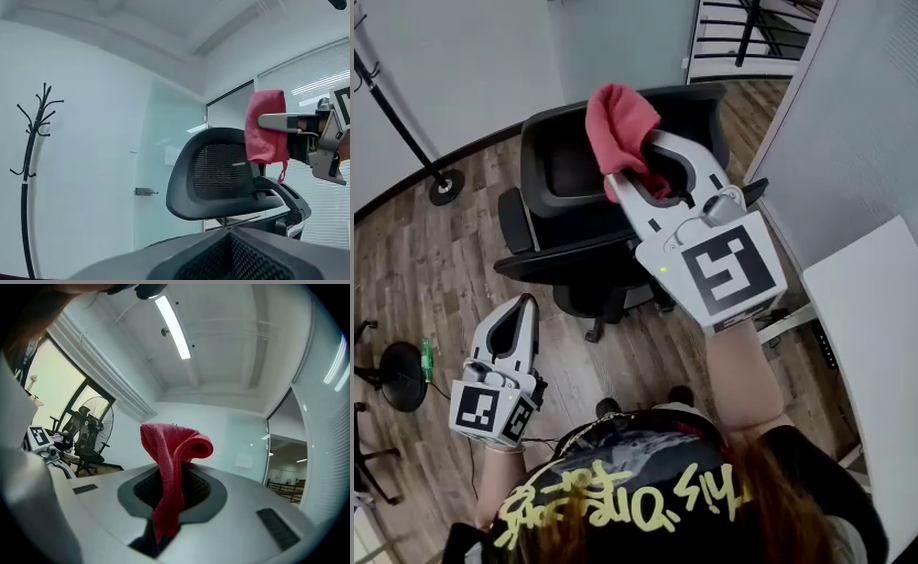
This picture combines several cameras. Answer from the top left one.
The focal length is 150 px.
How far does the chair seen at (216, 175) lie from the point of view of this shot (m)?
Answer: Roughly 0.280 m
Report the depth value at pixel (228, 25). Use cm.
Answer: Roughly 204.4 cm
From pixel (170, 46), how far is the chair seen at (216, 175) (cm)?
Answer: Roughly 265.1 cm
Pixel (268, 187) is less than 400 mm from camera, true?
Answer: Yep
